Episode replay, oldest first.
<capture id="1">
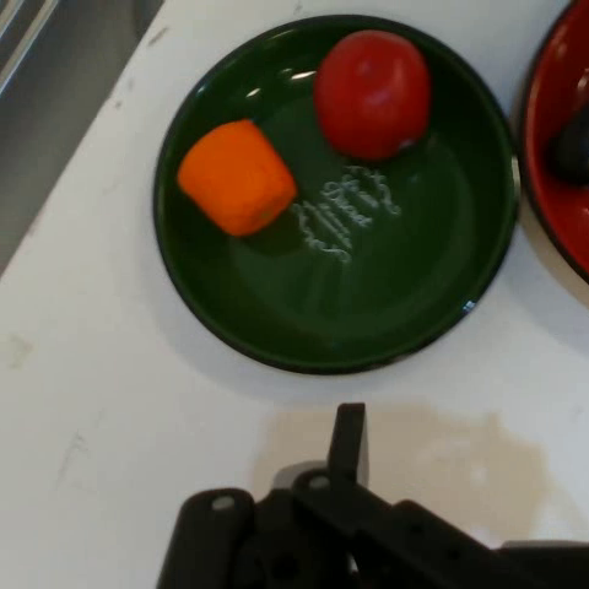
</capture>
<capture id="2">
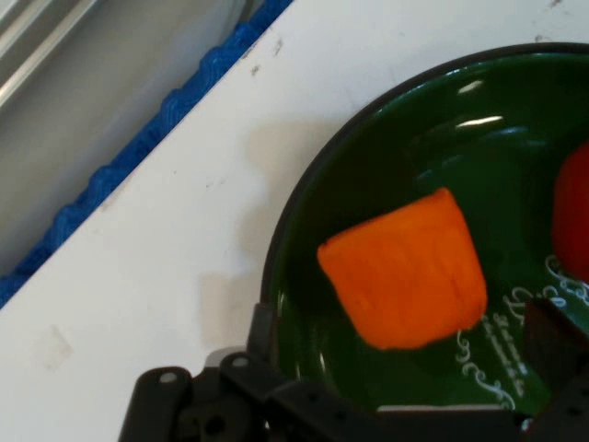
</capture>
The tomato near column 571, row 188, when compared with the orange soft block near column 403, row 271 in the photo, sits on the right.
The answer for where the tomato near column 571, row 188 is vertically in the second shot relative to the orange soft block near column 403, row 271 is up.
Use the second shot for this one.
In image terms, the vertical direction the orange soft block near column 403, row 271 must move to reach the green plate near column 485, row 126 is up.
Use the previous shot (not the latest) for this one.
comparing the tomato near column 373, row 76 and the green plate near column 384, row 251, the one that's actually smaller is the tomato.
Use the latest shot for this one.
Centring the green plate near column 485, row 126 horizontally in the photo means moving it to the left.
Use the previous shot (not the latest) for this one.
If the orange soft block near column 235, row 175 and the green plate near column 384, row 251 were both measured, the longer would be the green plate.
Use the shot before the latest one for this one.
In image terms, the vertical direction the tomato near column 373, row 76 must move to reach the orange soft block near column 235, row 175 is down.
